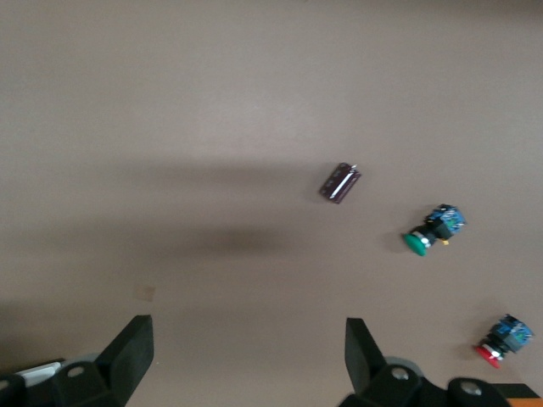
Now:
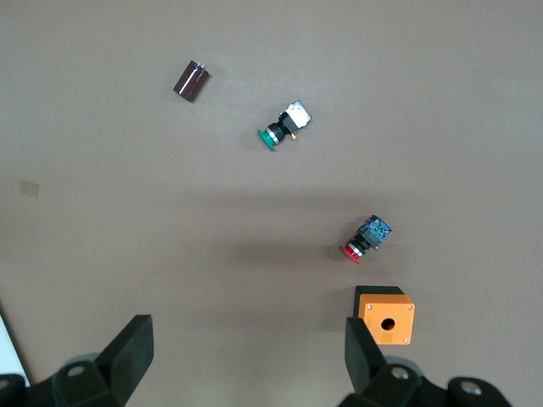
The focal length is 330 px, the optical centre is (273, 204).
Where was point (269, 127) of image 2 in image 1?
[419, 231]
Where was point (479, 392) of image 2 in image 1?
on the gripper
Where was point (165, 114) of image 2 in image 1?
[305, 215]
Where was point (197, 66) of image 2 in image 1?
[352, 169]
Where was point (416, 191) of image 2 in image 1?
out of view
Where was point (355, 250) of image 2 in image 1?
[493, 353]
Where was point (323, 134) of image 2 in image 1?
[467, 235]
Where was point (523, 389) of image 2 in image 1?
out of view
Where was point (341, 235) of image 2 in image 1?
[473, 334]
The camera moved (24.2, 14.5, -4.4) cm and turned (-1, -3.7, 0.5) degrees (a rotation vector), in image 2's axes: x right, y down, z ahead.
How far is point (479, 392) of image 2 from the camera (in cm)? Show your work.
Match in image 1: it moves with the camera, so can't triangulate
Depth: about 9.2 cm
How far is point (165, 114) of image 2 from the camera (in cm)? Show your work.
Match in image 1: (305, 215)
Lens distortion: small
Corrected for the turn = (305, 215) rotated by (1, 3.7, -0.5) degrees = (327, 209)
Parallax in x = 327 - 165 = 162 px
Pixels from centre = 327 - 273 = 54 px
Depth = (focal length * move right - pixels from centre * move ahead) / parallax = (330 * 24.2 - 54 * (-4.4)) / 162 = (7986 - (-237.6)) / 162 = 8223.6 / 162 = 50.8 cm
